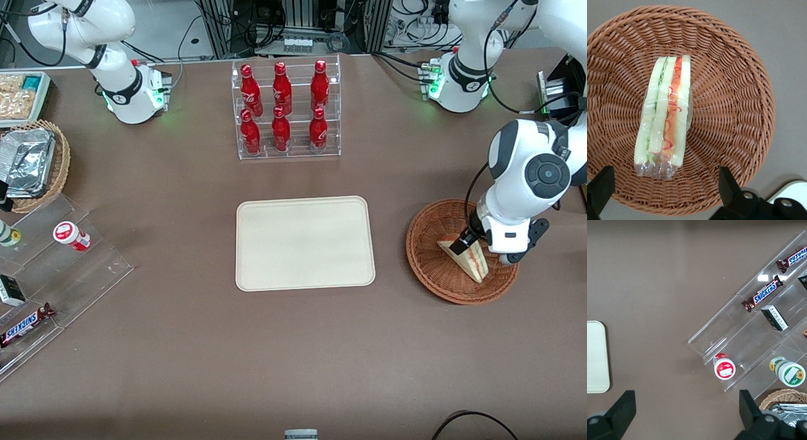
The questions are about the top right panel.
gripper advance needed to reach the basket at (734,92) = 4.7 in
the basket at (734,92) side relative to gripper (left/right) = Right
